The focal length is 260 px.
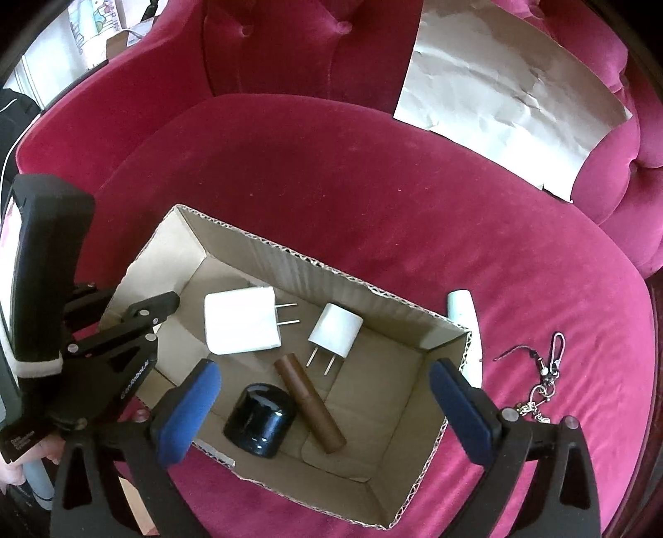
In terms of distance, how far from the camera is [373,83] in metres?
0.29

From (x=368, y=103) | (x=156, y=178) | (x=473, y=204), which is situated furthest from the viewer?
(x=368, y=103)

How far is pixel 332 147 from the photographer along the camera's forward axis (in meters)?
0.27

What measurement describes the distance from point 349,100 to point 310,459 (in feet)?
1.51

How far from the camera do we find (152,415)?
0.200 ft

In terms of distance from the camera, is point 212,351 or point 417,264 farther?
point 417,264

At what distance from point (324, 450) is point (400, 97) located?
16.47 inches

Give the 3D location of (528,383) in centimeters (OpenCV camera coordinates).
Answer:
(18.1, 8.9, 16.4)

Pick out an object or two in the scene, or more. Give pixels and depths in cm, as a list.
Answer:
- armchair [373,186]: 24.1 cm
- matt brown tube [308,404]: 15.4 cm
- glossy black jar [259,418]: 13.3 cm

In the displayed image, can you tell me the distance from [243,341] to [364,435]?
4.23 inches

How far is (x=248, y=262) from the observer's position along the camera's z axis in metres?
0.18

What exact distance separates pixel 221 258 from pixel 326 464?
18.1cm

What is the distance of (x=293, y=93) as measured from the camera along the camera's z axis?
1.140 ft

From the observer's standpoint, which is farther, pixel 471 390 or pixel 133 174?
pixel 133 174

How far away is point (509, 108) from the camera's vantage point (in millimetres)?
217

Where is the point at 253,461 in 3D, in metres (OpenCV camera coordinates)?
(-0.042, 0.099, 0.115)

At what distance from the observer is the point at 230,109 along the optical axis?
1.057 feet

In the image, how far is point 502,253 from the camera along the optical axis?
0.21m
